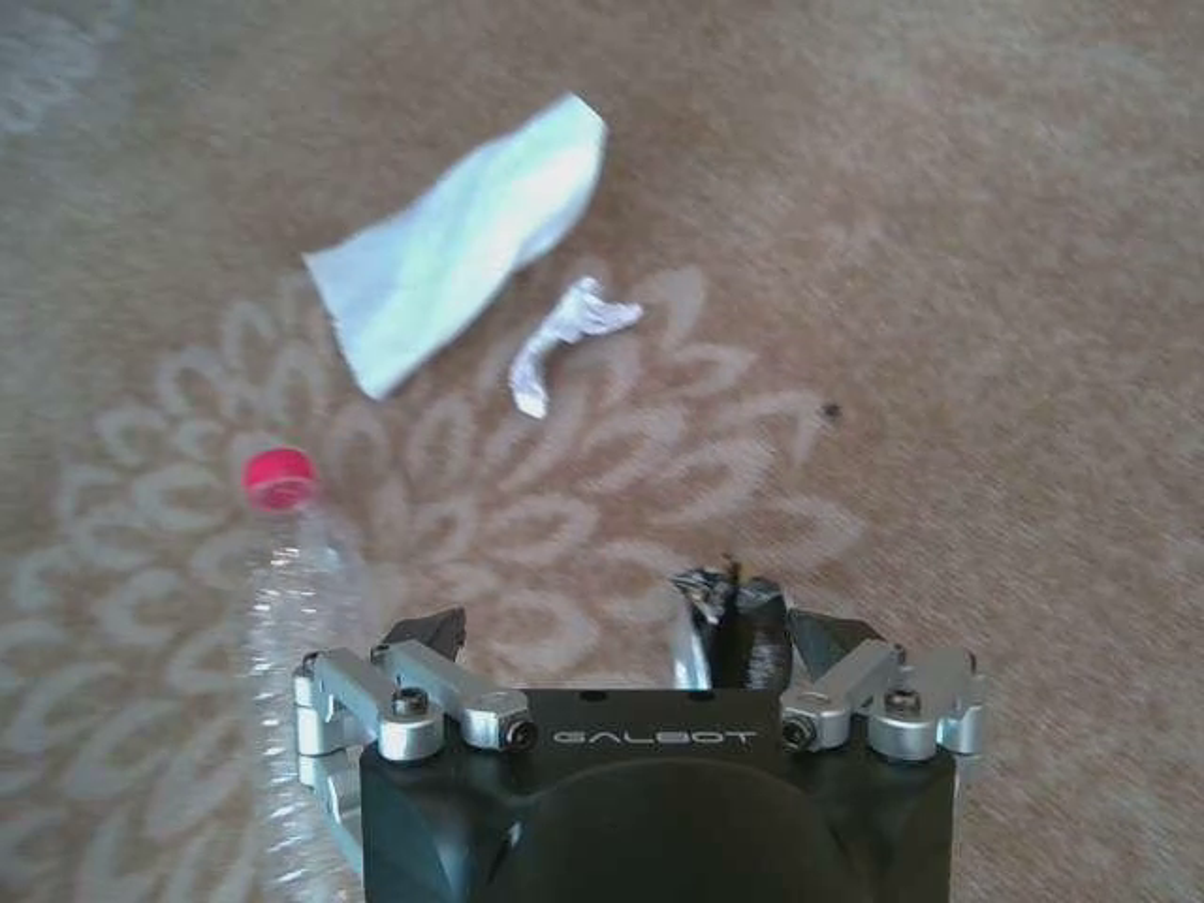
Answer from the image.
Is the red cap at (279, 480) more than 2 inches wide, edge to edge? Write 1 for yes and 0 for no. 0
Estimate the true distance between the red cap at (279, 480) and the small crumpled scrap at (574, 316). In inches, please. 6.4 inches.
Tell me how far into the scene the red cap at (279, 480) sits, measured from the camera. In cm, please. 33.8 centimeters.
